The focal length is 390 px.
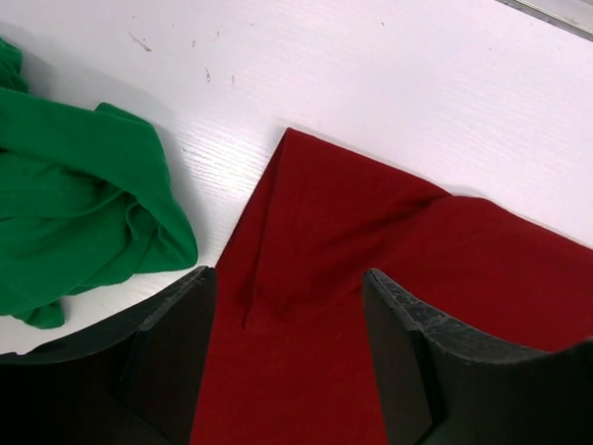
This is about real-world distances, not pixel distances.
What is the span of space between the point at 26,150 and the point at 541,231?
38.2cm

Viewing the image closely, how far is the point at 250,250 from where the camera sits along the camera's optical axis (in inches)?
12.44

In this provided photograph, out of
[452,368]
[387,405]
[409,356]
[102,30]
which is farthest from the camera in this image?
[102,30]

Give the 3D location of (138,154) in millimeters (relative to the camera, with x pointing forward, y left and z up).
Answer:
(260, 105, 45)

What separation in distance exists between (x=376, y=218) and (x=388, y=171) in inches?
1.55

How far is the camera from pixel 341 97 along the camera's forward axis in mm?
310

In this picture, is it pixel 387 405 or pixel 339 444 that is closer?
pixel 387 405

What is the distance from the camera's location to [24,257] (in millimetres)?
248

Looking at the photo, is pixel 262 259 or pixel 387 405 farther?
pixel 262 259

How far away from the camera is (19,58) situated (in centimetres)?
27.8

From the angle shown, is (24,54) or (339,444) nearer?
(24,54)

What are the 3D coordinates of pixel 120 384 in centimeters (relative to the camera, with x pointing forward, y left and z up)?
(7.4, 3.4, -3.1)

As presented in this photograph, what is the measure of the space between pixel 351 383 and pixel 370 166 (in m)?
0.186

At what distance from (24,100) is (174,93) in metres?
0.103

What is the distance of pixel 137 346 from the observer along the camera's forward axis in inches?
3.19

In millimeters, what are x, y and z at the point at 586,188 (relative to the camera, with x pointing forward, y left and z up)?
(320, -247, 29)

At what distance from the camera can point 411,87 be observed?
31.1cm

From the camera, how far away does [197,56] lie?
30.4cm

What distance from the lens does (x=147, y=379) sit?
8.6cm

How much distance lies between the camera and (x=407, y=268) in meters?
0.318

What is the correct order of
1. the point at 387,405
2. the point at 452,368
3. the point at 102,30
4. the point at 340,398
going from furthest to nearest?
the point at 340,398, the point at 102,30, the point at 387,405, the point at 452,368

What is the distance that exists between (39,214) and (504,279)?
351mm
